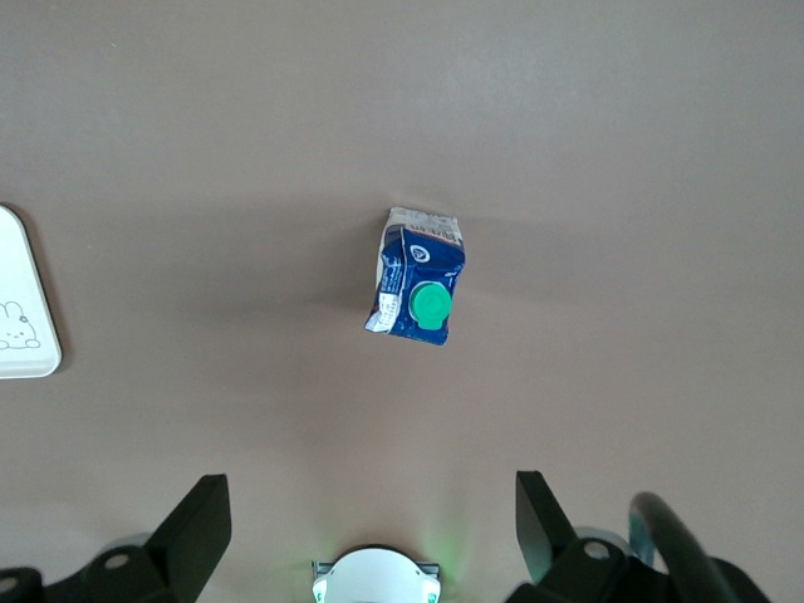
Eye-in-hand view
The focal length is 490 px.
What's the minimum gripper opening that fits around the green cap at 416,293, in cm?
Around 3.2 cm
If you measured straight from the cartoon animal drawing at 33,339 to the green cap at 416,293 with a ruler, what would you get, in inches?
Around 21.0 in
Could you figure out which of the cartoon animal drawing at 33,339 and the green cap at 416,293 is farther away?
The cartoon animal drawing
